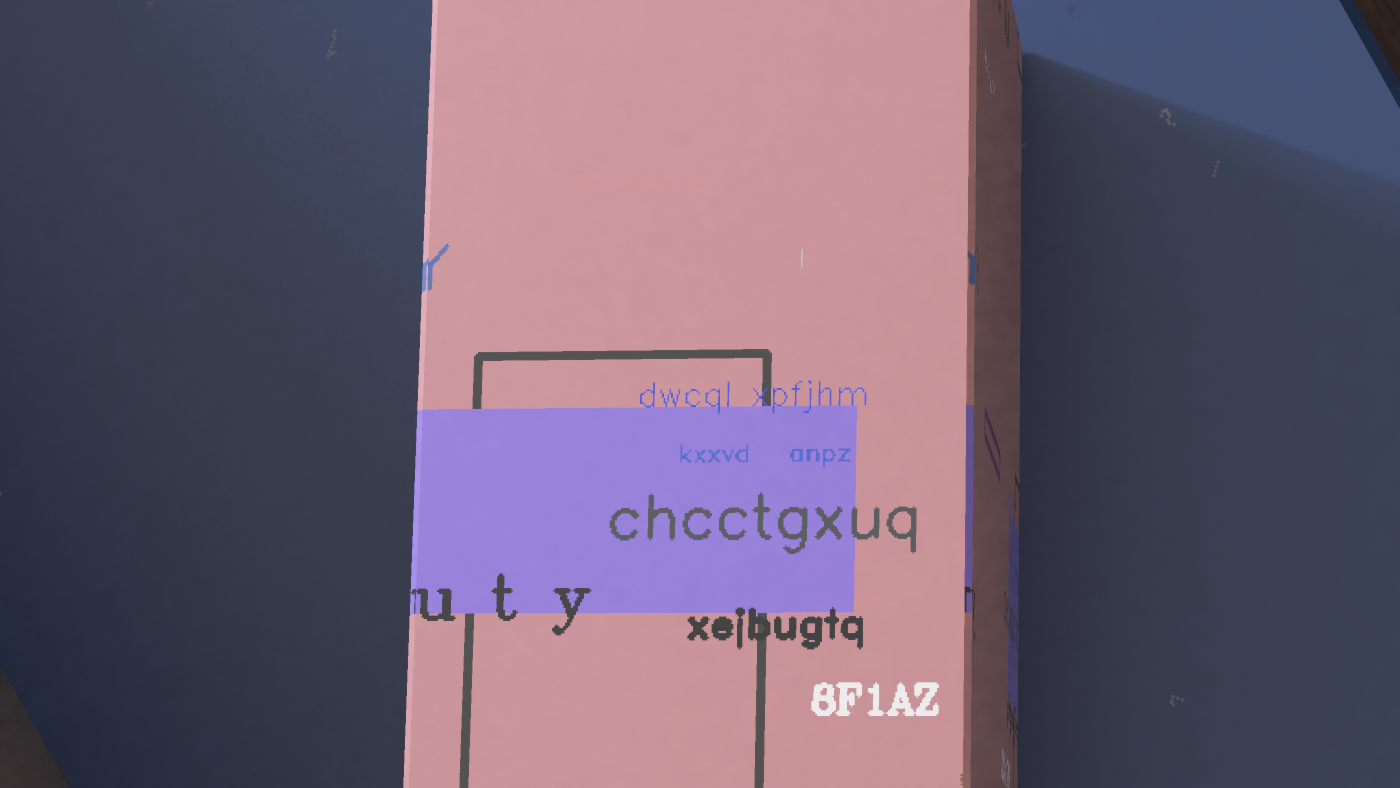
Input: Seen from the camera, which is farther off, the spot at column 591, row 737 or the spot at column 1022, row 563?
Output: spot at column 1022, row 563
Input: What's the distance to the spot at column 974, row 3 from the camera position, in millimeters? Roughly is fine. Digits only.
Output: 523
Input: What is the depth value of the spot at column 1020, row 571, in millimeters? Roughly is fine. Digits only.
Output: 586
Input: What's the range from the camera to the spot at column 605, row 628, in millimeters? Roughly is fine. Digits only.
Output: 512
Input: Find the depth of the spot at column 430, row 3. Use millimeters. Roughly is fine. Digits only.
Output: 615
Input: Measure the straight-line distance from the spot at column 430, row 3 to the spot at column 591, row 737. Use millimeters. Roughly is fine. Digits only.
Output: 143
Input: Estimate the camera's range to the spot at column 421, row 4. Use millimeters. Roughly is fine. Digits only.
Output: 615
